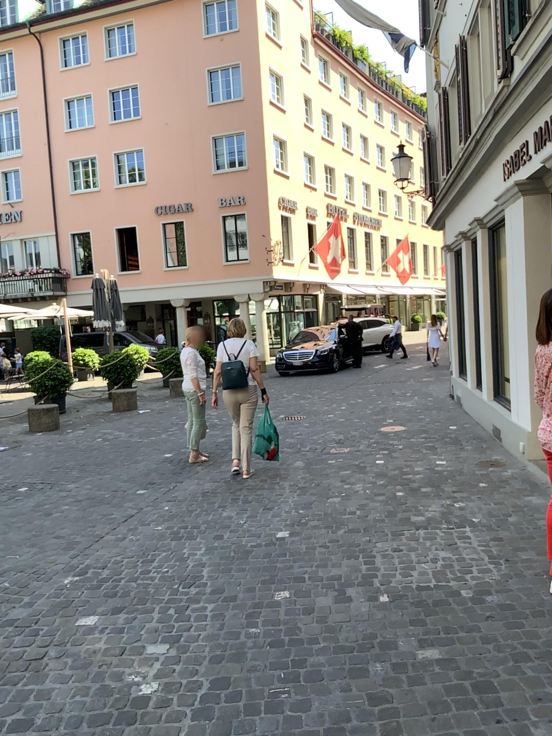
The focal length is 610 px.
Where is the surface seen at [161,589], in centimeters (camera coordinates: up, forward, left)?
(-136, 372, 70)

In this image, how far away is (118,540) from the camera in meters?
4.64

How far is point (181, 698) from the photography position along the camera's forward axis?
261cm

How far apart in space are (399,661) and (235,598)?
3.65 ft

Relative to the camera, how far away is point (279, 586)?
142 inches

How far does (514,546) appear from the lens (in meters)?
3.93

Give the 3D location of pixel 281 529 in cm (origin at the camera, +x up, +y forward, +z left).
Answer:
(-122, 461, -3)

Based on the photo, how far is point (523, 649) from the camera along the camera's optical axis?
2744 millimetres

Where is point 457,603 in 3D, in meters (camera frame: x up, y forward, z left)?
(-1.25, 3.22, -0.94)

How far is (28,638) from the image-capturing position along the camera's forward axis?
10.6ft

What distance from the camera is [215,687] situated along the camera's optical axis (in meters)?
2.67

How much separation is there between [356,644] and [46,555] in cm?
255

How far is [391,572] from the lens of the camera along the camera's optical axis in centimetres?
368

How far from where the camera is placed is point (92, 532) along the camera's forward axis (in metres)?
4.88
